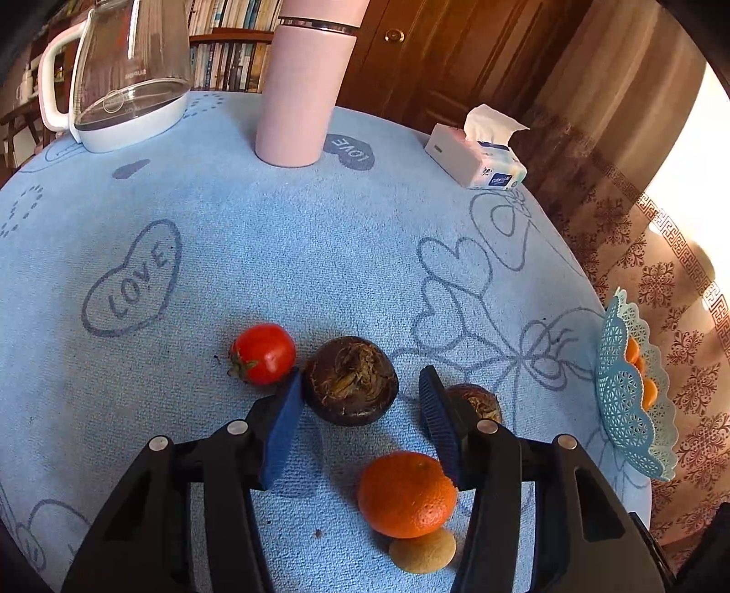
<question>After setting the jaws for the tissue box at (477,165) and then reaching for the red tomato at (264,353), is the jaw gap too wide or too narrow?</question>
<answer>too wide</answer>
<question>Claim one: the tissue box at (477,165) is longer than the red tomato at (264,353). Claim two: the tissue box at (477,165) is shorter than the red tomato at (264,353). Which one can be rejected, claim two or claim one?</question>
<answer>claim two</answer>
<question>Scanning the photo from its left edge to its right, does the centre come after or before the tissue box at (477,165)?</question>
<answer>before</answer>
